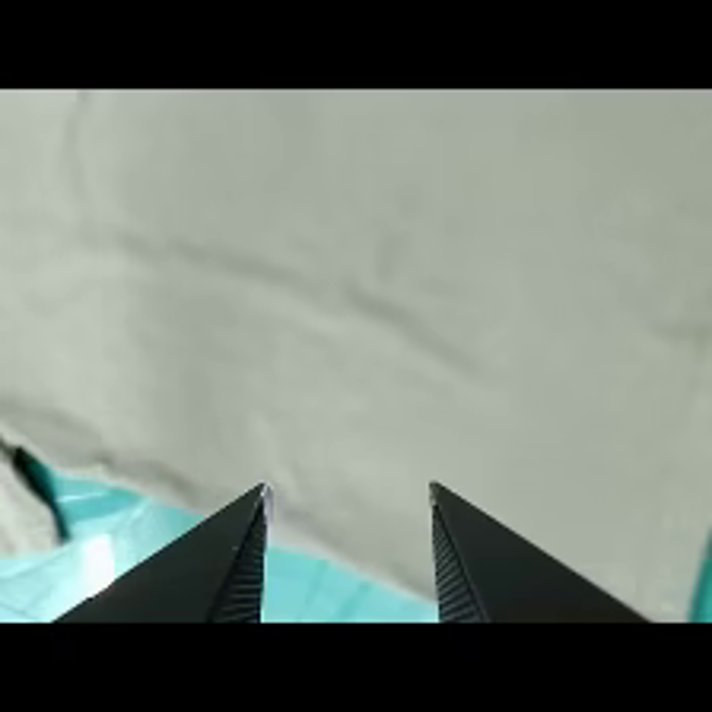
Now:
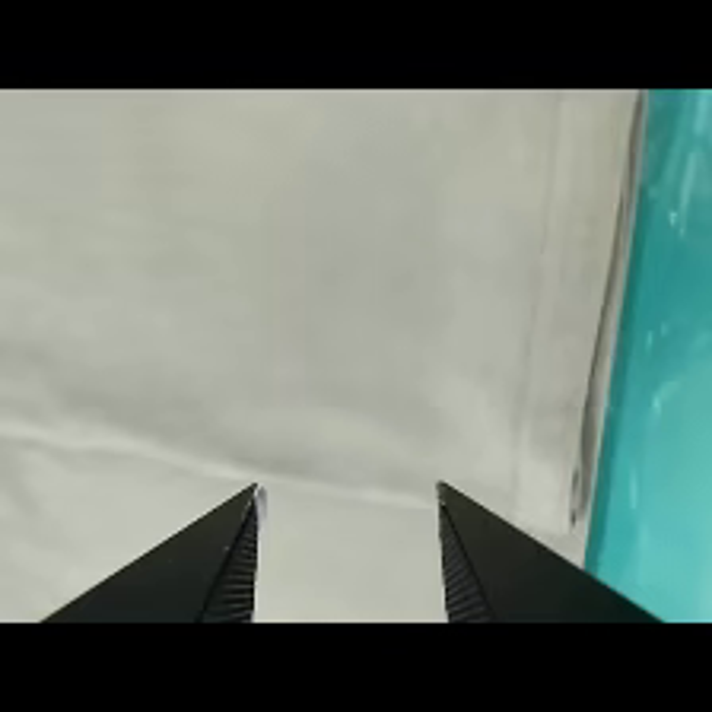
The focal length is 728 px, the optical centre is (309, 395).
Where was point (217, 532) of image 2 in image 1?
on the gripper
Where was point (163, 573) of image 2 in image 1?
on the gripper
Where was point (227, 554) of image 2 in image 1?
on the gripper
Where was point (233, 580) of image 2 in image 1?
on the gripper
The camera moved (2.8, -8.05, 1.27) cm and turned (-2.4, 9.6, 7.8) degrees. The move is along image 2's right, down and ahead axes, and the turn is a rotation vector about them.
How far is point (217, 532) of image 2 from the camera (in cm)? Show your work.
Same point in image 1: it moves with the camera, so can't triangulate
Depth by eye ≈ 13.5 cm
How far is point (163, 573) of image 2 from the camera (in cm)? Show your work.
Same point in image 1: it moves with the camera, so can't triangulate
Depth by eye ≈ 11.7 cm
